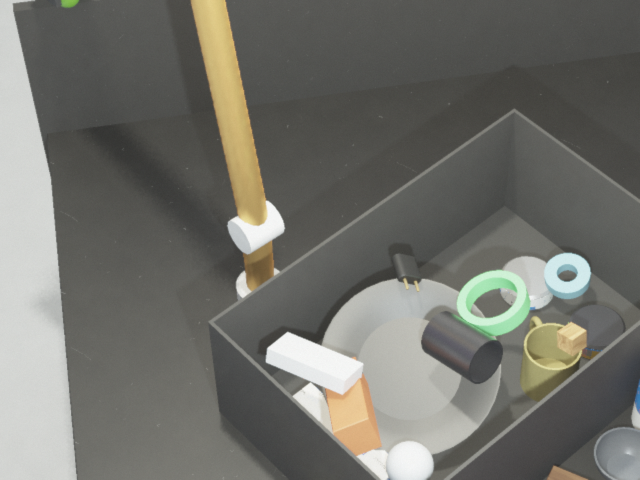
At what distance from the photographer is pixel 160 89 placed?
2697mm

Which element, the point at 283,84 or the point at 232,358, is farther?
the point at 283,84

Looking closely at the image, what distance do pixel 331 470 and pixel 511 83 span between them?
0.928 m

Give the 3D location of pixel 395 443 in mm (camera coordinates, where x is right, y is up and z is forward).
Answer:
(107, -288, 2271)

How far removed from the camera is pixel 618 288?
2.473 m

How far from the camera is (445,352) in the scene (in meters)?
2.221

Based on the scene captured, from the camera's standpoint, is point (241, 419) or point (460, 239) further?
point (460, 239)

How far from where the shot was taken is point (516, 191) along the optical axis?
2.550m

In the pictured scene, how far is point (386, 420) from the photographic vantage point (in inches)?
90.13

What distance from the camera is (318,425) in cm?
207.9

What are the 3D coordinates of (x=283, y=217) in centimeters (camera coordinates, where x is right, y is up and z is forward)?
(-5.9, 3.6, 259.8)

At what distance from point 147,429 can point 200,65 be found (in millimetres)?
659

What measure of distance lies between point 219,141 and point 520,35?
0.547 m

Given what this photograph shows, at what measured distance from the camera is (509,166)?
2526 millimetres

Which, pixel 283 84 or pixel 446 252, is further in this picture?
pixel 283 84

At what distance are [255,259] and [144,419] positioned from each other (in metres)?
0.287

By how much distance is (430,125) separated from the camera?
272.3cm
